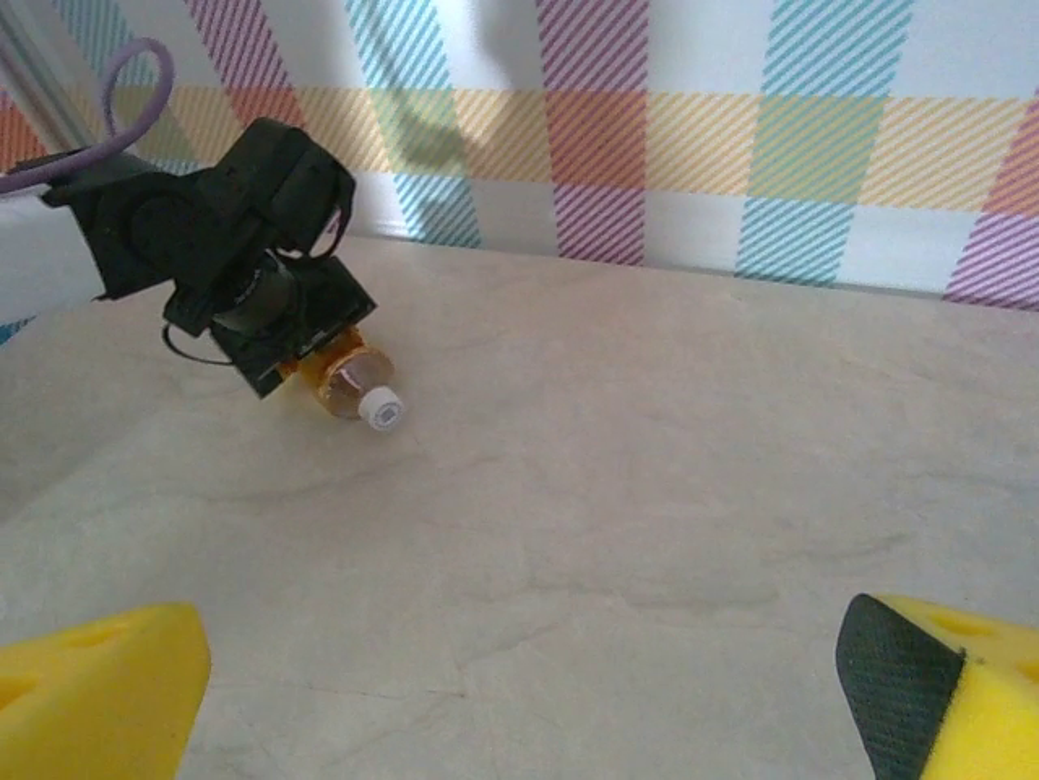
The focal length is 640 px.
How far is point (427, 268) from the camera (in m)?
0.671
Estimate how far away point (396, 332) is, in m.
0.609
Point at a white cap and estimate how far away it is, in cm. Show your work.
Pixel: (380, 407)
Endpoints: (367, 423), (395, 395)
Size in the image = sqrt((395 - 367)**2 + (423 - 395)**2) = 40 px
Real size ~ 2.9 cm
Depth = focal length * real size / size in the image = 640 * 2.9 / 40 = 46.4 cm
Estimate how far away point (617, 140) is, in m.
0.554
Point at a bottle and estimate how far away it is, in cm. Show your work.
Pixel: (348, 374)
Endpoints: (327, 344), (390, 429)
Size in the image = sqrt((390 - 327)**2 + (429 - 344)**2) = 106 px
Real size ~ 8.2 cm
Depth = focal length * real size / size in the image = 640 * 8.2 / 106 = 49.5 cm
